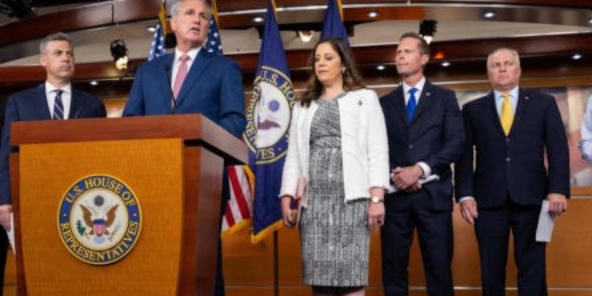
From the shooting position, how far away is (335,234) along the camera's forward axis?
2.71 metres

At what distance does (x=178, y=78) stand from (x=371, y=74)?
4581 mm

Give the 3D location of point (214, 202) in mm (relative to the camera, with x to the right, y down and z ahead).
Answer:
(-265, 174, 1960)

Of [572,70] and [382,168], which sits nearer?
[382,168]

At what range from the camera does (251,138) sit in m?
4.43

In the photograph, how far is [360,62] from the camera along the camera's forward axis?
644cm

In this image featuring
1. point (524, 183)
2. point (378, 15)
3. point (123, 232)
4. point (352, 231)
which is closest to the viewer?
point (123, 232)

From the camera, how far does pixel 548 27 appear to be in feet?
22.4

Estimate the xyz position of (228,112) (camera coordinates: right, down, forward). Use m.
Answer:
(-0.27, -0.14, 2.49)

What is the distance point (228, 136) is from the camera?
2041mm

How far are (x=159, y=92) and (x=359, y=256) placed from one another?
1.12 metres

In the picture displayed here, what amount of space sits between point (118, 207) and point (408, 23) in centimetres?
653

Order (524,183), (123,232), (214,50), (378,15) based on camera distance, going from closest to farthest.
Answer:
(123,232), (524,183), (214,50), (378,15)

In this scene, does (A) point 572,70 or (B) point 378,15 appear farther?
(A) point 572,70

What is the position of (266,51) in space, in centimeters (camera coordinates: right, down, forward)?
(-22, -71, 454)

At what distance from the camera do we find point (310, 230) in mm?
2748

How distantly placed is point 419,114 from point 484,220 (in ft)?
2.28

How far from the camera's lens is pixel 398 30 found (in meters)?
7.69

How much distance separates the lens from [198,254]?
1756 millimetres

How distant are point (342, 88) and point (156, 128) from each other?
4.37 ft

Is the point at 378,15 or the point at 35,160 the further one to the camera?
the point at 378,15

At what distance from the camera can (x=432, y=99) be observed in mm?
3398

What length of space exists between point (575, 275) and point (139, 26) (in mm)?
4862
